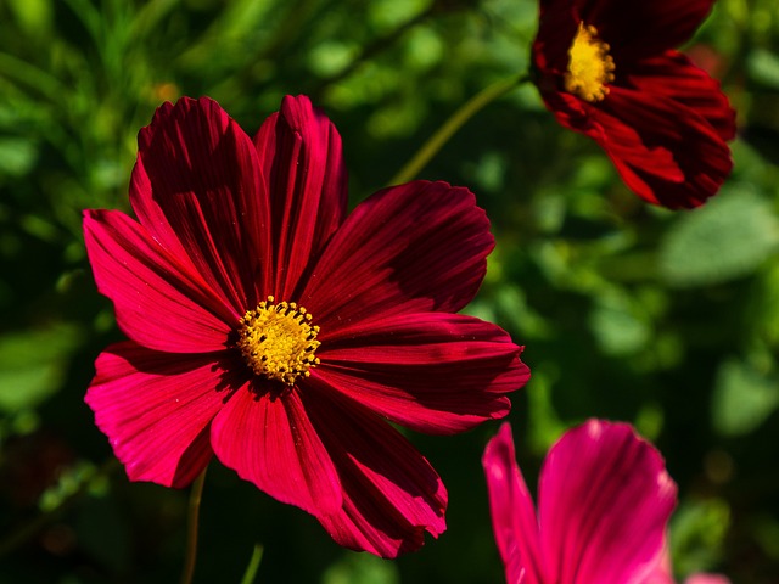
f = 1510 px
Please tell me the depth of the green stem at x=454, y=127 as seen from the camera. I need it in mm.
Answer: It's about 265 mm away.
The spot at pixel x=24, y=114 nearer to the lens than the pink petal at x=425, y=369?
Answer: No.
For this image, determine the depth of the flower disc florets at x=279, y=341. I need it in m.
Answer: I'd say 0.230 m.
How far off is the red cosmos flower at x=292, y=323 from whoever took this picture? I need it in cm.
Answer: Somewhere near 23.6 cm.
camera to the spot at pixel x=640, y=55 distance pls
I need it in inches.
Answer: Its depth is about 10.9 in.
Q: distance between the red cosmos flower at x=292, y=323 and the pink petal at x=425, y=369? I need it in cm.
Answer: ~2.2 cm
